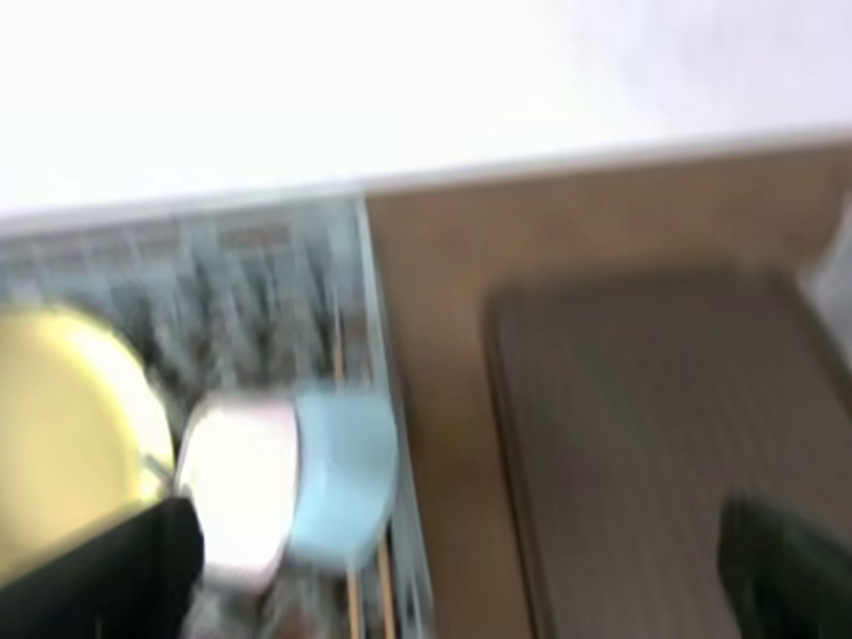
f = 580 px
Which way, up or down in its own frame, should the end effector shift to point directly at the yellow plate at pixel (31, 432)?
down
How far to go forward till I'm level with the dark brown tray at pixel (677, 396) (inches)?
13.2 in
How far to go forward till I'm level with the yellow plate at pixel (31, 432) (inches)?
8.3 in
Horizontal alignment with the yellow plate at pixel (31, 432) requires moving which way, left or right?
left
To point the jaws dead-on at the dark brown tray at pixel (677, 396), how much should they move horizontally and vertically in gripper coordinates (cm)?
right by 18.6 cm, down by 19.8 cm
